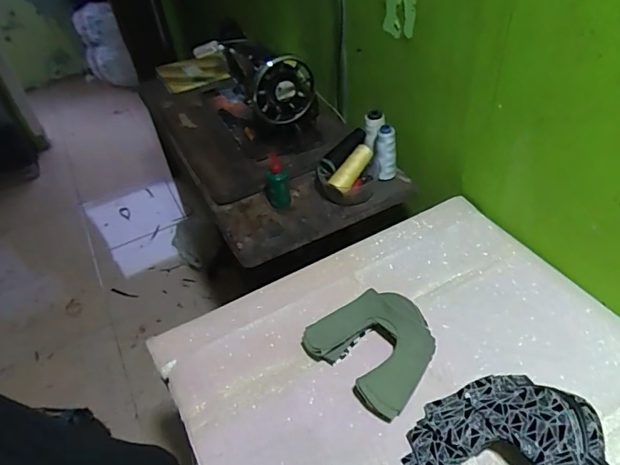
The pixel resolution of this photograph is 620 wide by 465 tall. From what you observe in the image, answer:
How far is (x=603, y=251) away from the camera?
67.2 centimetres

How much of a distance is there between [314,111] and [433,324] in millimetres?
552

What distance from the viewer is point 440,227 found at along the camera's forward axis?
840mm

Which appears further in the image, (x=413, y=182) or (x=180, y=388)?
(x=413, y=182)

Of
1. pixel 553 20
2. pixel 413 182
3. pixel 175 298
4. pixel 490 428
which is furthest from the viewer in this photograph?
pixel 175 298

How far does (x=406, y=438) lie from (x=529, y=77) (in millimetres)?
522

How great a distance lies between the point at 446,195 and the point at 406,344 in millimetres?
377

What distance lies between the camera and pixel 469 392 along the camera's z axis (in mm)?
551

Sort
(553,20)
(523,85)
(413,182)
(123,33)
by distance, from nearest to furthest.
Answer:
(553,20), (523,85), (413,182), (123,33)

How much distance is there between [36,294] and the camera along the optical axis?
5.625 feet

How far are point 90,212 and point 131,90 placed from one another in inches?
32.90

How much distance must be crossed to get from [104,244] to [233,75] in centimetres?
116.4

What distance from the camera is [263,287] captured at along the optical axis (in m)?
0.775

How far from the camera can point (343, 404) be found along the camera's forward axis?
629 mm

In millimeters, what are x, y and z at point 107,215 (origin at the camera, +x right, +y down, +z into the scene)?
(-900, -75, 2096)

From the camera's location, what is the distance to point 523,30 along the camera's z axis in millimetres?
656

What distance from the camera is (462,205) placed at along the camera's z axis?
34.22 inches

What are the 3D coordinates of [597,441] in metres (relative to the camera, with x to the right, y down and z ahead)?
(0.311, 0.226, 0.510)

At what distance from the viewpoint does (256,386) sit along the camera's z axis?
2.164 ft

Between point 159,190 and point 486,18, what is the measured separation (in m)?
1.807

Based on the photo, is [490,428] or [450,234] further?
[450,234]

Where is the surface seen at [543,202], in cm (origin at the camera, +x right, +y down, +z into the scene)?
(36.5, -4.7, 73.8)
